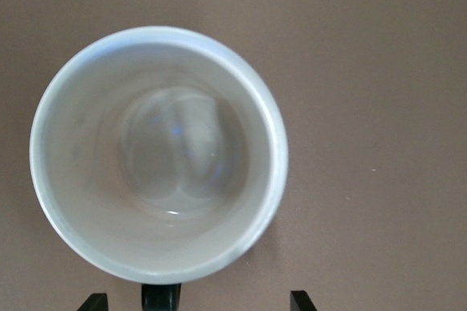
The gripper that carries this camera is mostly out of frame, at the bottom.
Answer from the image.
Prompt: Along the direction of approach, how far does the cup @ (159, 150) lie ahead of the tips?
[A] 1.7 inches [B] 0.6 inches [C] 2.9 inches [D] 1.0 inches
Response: A

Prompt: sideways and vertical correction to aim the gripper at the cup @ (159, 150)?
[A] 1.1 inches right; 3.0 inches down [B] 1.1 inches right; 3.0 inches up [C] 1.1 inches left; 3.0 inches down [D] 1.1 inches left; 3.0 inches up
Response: D

